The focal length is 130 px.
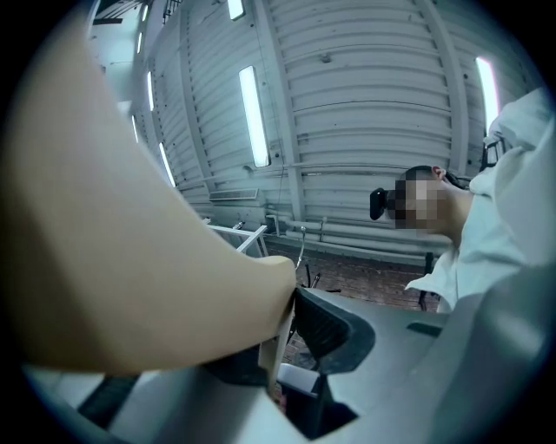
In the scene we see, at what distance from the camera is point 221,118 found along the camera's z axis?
1792mm

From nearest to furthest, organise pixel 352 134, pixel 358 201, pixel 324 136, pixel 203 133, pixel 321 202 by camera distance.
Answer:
pixel 352 134 < pixel 324 136 < pixel 358 201 < pixel 321 202 < pixel 203 133

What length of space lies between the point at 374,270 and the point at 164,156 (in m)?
4.975

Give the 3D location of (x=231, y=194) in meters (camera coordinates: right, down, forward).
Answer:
(-0.843, -0.504, 2.183)

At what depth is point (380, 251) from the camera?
128.4cm

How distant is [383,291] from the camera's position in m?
1.045

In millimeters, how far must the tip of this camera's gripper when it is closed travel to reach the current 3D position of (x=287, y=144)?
1642

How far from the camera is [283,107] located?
3.916ft

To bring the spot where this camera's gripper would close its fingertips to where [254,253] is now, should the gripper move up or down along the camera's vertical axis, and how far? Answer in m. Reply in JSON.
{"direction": "down", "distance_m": 0.260}

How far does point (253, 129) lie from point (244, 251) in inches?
52.65

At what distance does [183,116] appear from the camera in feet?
6.655

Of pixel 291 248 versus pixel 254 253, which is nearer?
pixel 254 253

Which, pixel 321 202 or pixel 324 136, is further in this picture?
pixel 321 202

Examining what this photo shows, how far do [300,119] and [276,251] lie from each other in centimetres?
183.6

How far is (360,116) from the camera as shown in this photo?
1061 mm

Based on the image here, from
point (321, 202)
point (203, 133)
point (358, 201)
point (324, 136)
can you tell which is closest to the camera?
point (324, 136)

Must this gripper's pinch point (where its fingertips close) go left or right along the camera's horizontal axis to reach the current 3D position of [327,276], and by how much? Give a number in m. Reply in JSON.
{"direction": "right", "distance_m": 0.541}

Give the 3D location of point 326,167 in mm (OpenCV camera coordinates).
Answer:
(588, -709, 1540)

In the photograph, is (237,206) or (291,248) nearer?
(291,248)

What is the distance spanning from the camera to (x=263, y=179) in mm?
2066

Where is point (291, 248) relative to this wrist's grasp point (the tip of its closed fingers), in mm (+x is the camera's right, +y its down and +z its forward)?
(166, 324, 1832)

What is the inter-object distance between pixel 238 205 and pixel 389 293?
2.456m

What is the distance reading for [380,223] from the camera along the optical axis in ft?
4.968

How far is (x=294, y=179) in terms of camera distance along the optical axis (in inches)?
63.60

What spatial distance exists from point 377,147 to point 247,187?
206.2cm

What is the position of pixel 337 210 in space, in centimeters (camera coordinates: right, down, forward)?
(80.8, -18.5, 174.8)

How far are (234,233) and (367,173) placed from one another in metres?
1.637
